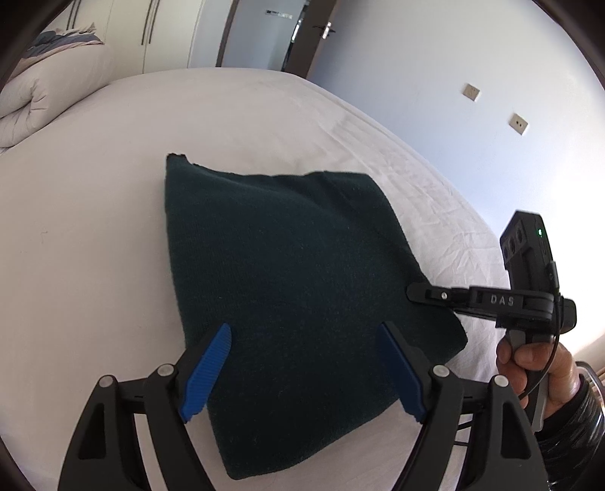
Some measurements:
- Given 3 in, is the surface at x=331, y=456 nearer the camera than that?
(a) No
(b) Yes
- (a)
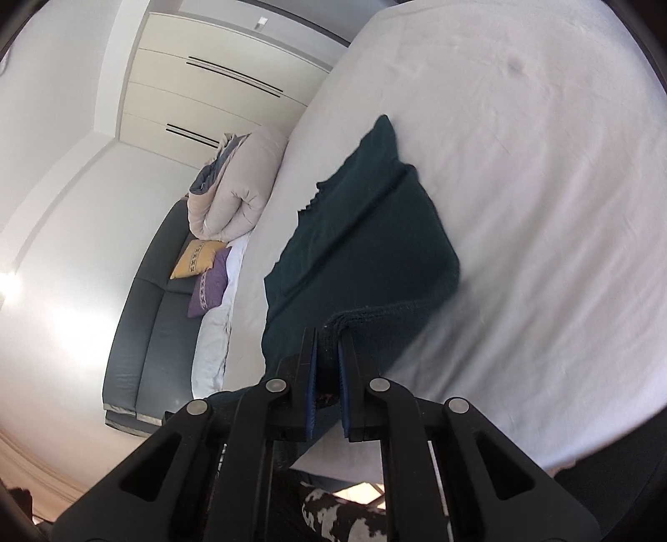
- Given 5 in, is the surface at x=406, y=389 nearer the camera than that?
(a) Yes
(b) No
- (a)
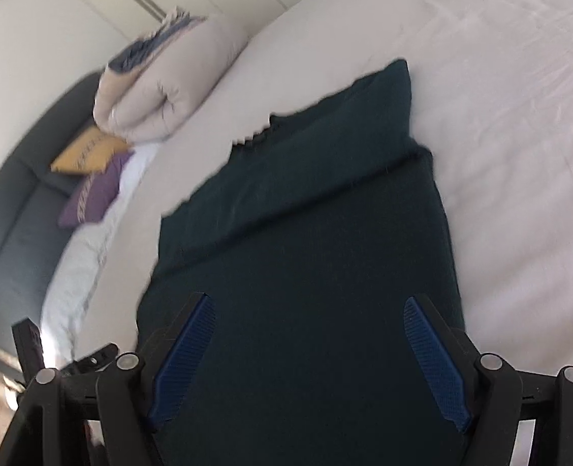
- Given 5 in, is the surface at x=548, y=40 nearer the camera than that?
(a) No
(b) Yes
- (a)
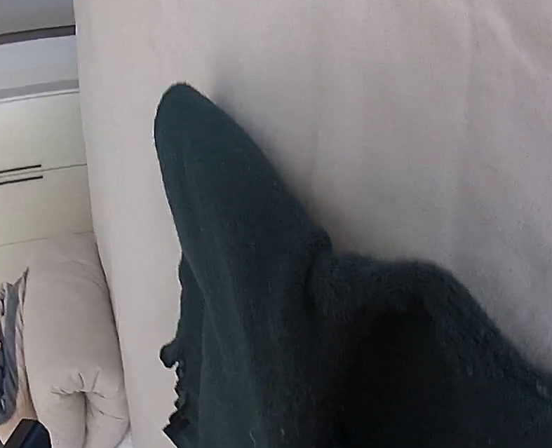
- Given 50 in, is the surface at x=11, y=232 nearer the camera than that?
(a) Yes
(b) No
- (b)
